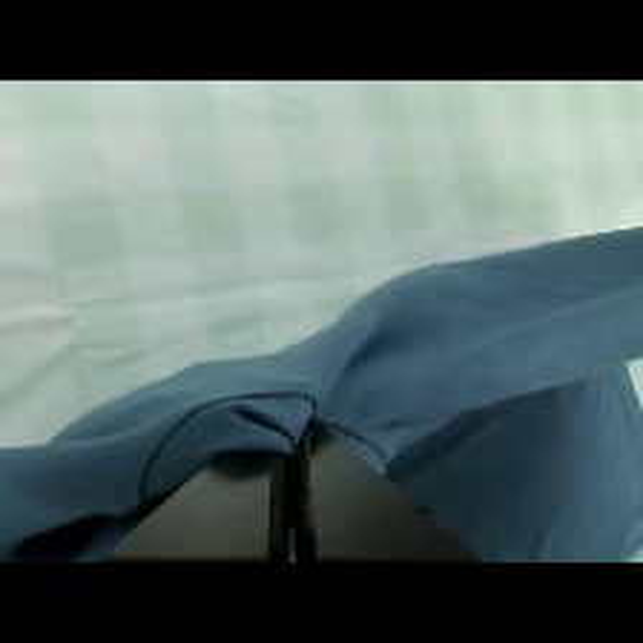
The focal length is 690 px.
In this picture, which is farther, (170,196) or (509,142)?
(509,142)

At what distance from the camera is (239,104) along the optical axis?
0.450 meters

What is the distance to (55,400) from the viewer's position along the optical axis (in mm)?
360

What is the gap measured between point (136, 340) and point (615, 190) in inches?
18.95

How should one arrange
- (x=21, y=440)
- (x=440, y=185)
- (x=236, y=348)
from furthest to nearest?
(x=440, y=185), (x=236, y=348), (x=21, y=440)

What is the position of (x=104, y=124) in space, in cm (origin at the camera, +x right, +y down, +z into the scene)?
(-11.3, -12.1, 40.1)

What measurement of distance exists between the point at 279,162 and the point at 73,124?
133mm

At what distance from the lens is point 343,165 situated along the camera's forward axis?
0.485m

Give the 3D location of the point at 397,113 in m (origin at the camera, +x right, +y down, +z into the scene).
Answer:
(0.074, -0.165, 0.519)

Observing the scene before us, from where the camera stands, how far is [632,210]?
65.1 centimetres

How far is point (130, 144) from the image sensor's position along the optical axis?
407 millimetres

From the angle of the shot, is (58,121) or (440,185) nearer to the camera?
(58,121)

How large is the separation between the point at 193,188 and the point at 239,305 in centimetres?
7.7

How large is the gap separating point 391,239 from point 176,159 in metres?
0.165

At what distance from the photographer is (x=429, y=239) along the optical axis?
1.687 feet

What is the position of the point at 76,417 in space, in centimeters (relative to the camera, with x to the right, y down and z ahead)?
(-11.8, 4.5, 36.4)

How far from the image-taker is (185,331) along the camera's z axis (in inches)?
15.89

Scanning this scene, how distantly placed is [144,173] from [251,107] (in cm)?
9.2

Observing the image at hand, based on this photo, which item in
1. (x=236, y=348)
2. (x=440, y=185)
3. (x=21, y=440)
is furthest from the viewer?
(x=440, y=185)

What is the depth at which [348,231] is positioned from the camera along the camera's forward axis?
1.568 feet

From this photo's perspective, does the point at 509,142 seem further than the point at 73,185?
Yes

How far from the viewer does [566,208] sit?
0.602m

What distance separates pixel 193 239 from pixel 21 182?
3.95 inches
